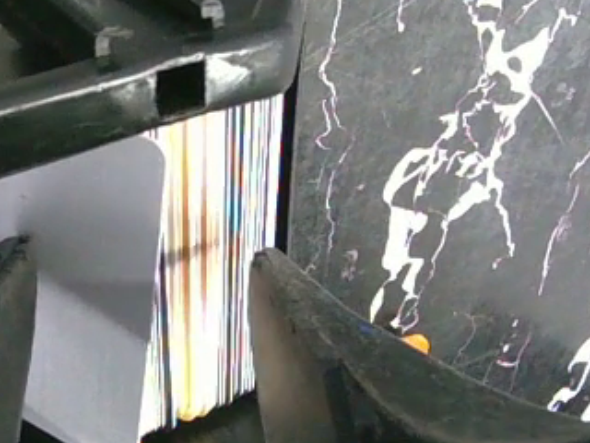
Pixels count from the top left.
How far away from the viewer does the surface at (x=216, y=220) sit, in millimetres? 154 mm
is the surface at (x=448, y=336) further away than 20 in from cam no
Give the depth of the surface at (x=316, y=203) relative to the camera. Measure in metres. 0.246 m
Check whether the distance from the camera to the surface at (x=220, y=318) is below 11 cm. no
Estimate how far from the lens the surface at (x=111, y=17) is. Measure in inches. 4.3 in
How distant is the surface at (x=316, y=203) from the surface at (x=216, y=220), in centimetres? 9.4 cm
